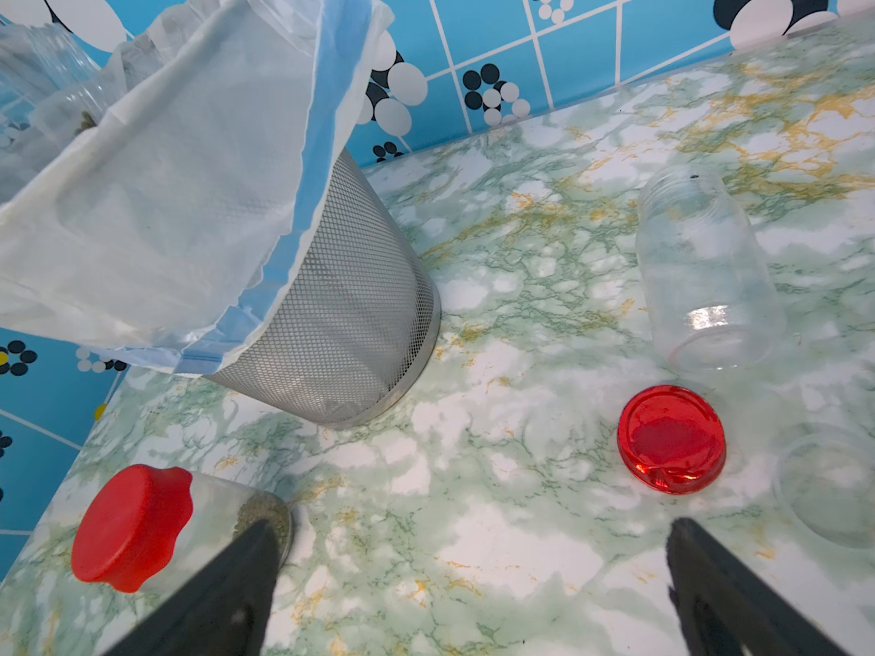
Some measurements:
- What vertical jog, in the gripper's own frame, puts the fingertips in line with the white bag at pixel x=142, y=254? Report lengths in cm. Positive means down.
= -2.6
- Sideways adjustment for the red lid at pixel x=138, y=513? Report lengths in cm. Count right as positive.
= -20.4
- The white bag sideways from the fingers: how far? Report lengths in cm. Use signs: + is right.
= -15.1
- How much further along its pointing direction must the tool tip go to reach the level of the white bag? Report lengths in cm.
= 11.6
- How far to go forward till I'm level with the red lid at pixel x=138, y=513? Report lengths in cm.
= 10.9
